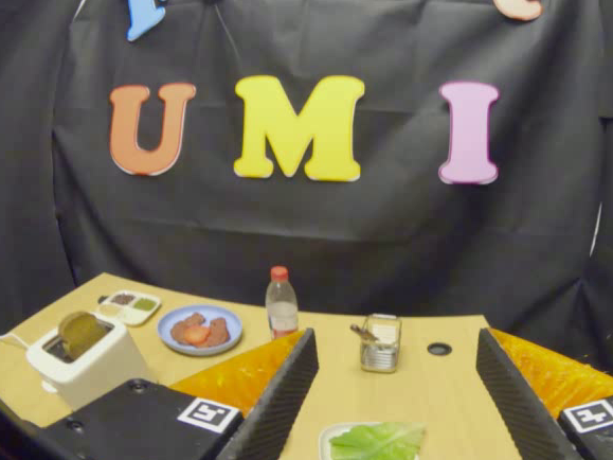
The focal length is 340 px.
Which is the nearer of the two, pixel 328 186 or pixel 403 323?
pixel 403 323

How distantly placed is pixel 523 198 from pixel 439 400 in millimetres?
635

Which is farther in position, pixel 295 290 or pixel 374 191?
pixel 295 290

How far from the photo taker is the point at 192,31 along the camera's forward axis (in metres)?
0.830

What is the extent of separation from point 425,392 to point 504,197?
61.2 cm

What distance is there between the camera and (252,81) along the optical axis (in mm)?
856

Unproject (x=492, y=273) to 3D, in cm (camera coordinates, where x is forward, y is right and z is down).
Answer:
(87.0, 52.1, 16.2)

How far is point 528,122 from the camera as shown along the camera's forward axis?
70.4cm

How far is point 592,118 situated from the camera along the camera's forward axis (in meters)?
0.598

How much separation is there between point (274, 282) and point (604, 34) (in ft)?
3.603

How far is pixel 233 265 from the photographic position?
3.326ft

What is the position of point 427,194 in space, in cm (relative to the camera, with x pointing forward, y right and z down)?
(84.0, 31.1, -10.3)

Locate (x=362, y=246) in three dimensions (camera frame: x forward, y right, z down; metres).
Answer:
(0.920, 0.150, 0.052)

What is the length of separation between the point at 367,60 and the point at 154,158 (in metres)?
0.709

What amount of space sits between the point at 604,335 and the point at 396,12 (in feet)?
3.862

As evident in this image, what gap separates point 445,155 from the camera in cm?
79.9

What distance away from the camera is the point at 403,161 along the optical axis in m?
0.832

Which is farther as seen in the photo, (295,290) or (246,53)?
(295,290)

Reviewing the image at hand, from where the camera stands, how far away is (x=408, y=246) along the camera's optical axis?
2.952ft

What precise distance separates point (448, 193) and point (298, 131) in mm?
442

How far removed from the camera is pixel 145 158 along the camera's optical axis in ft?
3.160
